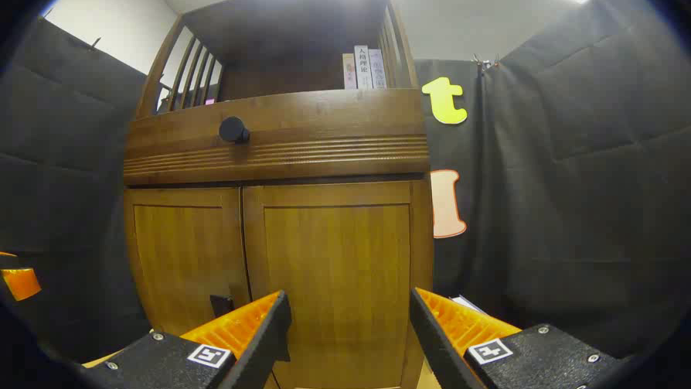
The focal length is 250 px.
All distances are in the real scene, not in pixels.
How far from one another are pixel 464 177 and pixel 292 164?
0.84 metres

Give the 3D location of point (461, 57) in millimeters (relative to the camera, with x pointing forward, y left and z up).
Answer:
(890, -538, 713)

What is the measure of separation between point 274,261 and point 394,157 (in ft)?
0.76

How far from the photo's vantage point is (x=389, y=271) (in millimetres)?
317

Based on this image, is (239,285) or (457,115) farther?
(457,115)

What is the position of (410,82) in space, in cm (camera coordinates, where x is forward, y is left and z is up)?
(34.7, -10.3, 20.1)

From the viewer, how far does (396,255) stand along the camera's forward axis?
0.32 meters

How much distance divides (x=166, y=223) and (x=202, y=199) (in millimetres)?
98

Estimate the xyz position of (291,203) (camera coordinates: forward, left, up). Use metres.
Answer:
(0.323, 0.071, -0.014)

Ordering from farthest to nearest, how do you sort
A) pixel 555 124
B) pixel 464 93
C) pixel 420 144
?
1. pixel 464 93
2. pixel 555 124
3. pixel 420 144

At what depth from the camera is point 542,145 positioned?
0.62 meters

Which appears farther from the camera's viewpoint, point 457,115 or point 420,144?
point 457,115

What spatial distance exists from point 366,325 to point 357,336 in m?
0.03

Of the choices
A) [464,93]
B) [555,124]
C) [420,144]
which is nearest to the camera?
[420,144]

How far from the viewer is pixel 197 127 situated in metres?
0.33

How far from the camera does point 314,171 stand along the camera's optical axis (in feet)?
1.05

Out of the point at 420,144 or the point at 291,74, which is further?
the point at 291,74

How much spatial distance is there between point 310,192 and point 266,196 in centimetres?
6.2

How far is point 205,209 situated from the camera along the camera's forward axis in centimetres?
33.1

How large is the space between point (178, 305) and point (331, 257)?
32.4cm

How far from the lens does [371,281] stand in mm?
319

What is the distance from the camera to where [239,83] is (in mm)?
653

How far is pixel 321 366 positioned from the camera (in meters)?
0.33
